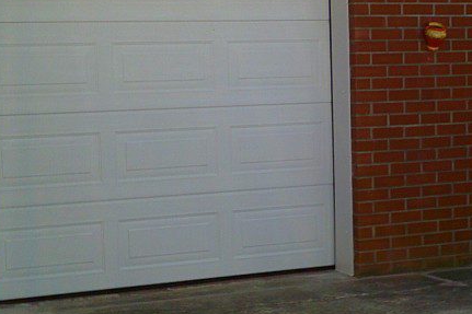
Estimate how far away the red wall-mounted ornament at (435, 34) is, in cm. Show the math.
Edge pixels: (434, 21), (434, 51)
Physical size ~ 21.4 cm
Apparent size = 51 - 21 = 30 px
Focal length ~ 1120 px
Distance from the camera = focal length * physical size / apparent size = 1120 * 21.4 / 30 = 798.9 cm
